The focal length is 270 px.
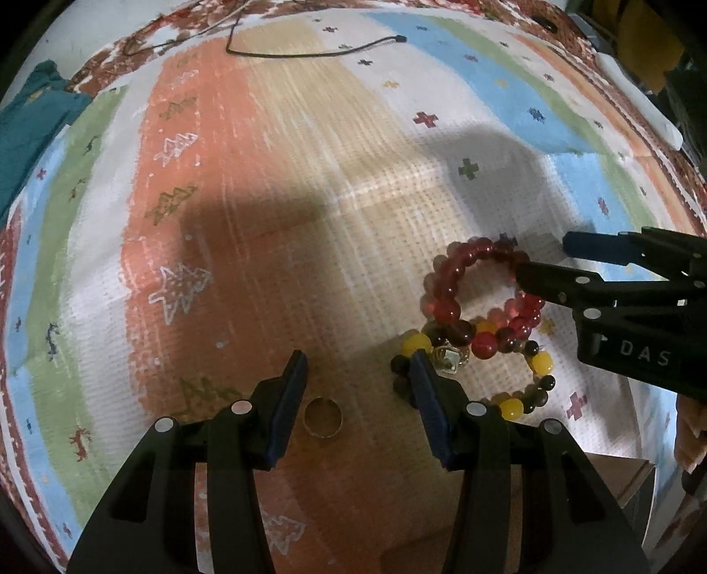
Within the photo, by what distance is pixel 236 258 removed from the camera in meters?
0.14

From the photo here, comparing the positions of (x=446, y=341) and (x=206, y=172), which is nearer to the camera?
(x=446, y=341)

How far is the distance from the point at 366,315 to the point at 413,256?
4.1 centimetres

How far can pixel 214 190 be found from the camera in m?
0.14

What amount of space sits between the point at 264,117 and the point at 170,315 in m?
0.16

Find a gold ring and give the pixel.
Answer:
[323, 417]

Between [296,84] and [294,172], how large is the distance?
114 millimetres

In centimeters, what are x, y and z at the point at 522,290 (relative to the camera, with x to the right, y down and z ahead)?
(9.6, 0.0, 13.8)

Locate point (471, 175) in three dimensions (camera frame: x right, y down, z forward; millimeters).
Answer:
(74, -77, 157)

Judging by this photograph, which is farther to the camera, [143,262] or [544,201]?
[544,201]

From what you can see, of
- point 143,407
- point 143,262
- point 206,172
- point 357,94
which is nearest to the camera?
point 143,407

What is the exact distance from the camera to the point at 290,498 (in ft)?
0.32

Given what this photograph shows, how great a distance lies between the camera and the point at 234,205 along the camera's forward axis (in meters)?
0.14

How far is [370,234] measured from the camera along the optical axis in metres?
0.14

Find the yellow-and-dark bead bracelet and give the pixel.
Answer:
(508, 375)

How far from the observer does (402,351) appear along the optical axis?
12.6 centimetres

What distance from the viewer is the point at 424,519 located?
9.9cm

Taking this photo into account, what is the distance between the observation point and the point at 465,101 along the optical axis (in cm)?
18.5

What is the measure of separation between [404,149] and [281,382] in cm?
15.5
